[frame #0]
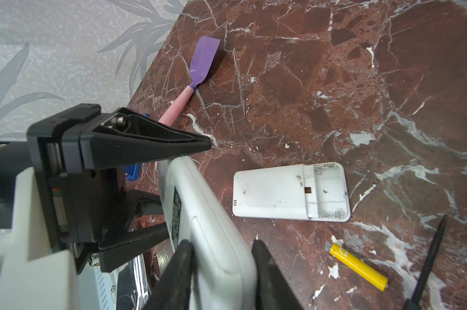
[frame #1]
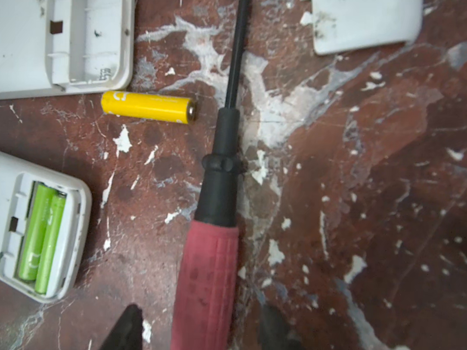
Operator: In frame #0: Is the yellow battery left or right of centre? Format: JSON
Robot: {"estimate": "right"}
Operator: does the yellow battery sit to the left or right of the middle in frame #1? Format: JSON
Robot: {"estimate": "left"}
